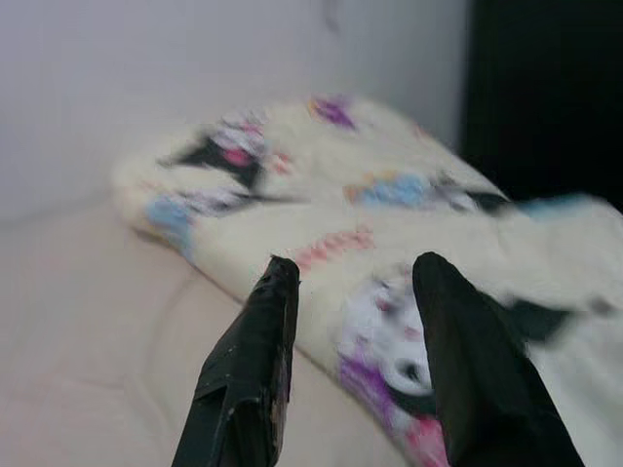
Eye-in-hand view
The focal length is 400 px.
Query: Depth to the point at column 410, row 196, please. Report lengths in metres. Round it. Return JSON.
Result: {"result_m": 0.67}
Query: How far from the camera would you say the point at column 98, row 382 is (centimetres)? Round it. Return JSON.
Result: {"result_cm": 53}
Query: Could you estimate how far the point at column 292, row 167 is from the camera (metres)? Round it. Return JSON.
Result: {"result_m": 0.80}
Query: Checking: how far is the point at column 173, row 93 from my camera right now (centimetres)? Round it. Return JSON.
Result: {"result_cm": 85}
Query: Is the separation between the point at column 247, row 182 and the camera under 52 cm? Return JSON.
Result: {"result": false}
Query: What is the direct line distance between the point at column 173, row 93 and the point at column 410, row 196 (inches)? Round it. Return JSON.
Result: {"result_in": 22}
